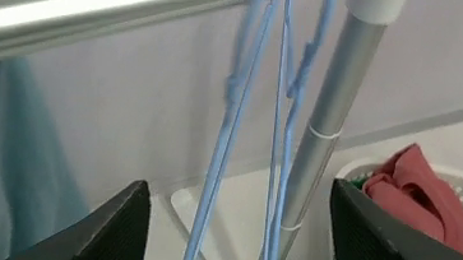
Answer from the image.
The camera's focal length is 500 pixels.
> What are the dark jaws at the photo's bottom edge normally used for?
Gripping objects
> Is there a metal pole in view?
Yes, there is a metal pole in view.
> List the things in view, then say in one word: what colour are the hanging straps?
Blue
> What distance lies between the rack rail @ (87, 7) and the tips of the gripper, in meters?
0.072
